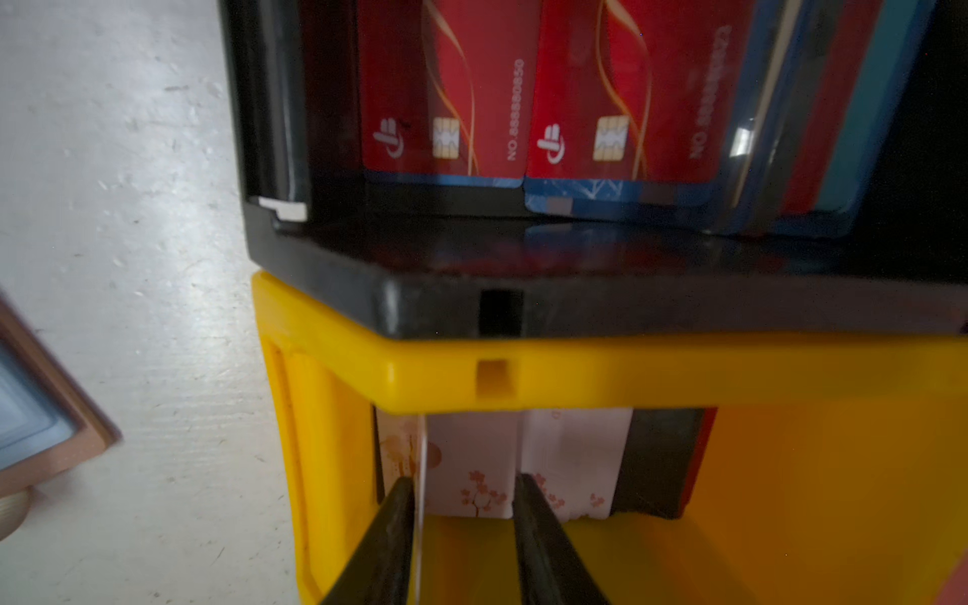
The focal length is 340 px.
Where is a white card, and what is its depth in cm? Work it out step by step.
Position in the image: (572, 442)
Edges: (521, 465), (620, 465)
Size in the image = 620 - 521 = 99 px
Physical size ≈ 4.2 cm
Depth = focal length × physical size / size in the image = 340 × 4.2 / 99 = 14.4 cm
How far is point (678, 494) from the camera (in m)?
0.151
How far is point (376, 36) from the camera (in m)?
0.098
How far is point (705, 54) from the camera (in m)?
0.085
